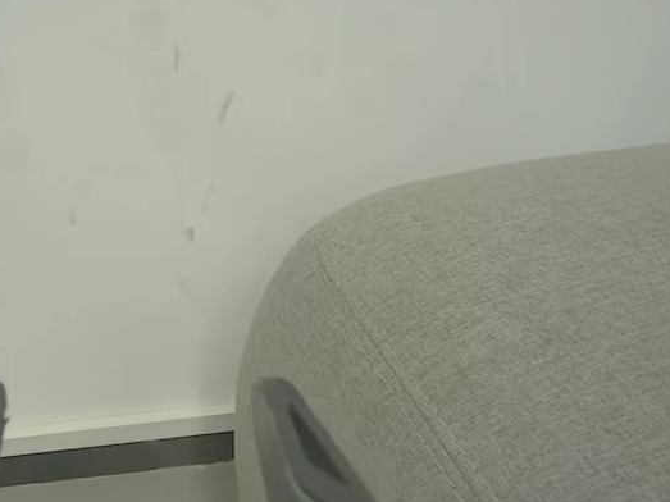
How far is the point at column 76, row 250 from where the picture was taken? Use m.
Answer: About 0.456 m
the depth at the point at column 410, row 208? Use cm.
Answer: About 33.3 cm
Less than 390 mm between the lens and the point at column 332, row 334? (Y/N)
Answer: Y
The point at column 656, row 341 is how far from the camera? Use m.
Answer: About 0.220 m
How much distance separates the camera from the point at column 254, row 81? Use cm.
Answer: About 45.1 cm
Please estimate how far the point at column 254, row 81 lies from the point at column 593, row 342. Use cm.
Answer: About 30.1 cm
